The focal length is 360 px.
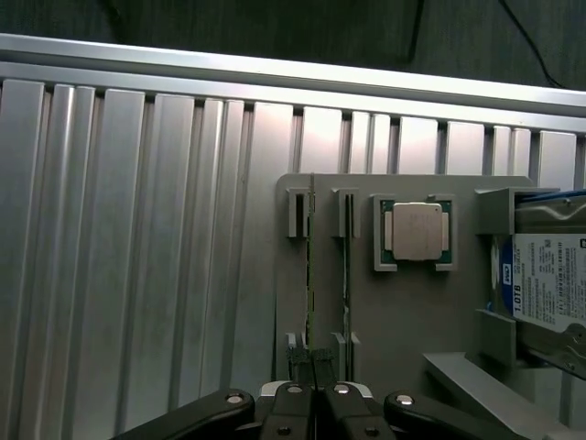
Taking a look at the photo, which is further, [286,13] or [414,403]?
[286,13]

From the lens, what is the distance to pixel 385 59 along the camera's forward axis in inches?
46.08

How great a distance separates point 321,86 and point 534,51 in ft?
4.258

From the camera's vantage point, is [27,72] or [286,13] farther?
[286,13]

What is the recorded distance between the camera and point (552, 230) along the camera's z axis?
0.713 ft

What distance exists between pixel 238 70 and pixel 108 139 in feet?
0.386

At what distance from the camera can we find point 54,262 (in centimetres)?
27.9

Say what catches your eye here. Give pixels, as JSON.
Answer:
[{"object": "ram", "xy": [311, 267]}]

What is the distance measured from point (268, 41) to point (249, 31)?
0.069 metres

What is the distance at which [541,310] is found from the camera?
0.226 meters

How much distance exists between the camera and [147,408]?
27.8 centimetres

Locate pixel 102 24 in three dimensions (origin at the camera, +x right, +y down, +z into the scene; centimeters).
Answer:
(-60.0, -63.0, 112.4)

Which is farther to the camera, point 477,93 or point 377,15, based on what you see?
point 377,15

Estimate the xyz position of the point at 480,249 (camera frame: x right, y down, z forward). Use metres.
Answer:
(0.150, 0.020, 0.287)

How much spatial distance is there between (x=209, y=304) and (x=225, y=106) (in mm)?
158

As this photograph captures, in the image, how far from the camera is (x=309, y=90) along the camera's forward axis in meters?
0.295

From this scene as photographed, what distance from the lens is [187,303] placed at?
0.282m

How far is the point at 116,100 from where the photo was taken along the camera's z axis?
28.6 cm
